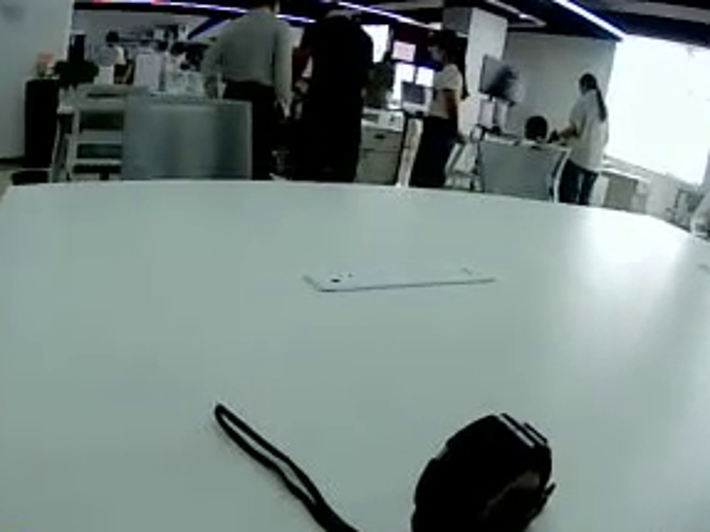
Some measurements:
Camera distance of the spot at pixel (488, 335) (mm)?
approx. 596 mm
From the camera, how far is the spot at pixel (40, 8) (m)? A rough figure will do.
approx. 3.65 m
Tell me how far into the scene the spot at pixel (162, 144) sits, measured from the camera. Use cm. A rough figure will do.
approx. 166 cm
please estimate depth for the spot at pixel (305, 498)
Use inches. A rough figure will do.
approx. 12 in
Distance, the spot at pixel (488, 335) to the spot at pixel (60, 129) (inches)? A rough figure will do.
approx. 113 in
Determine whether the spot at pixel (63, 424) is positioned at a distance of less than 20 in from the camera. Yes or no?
yes
